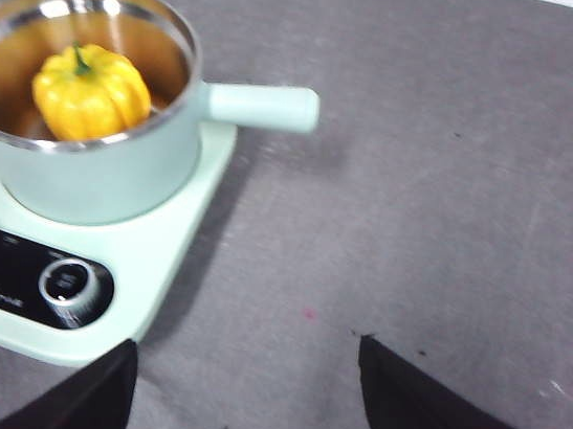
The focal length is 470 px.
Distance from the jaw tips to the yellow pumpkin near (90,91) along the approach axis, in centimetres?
Approx. 24.6 centimetres.
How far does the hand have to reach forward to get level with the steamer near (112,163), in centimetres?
Approx. 18.2 centimetres.
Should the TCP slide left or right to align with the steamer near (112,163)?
Left.
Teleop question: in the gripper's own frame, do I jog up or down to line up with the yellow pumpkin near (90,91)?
Up.
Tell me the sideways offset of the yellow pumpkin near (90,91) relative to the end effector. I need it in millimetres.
Left 110 millimetres.
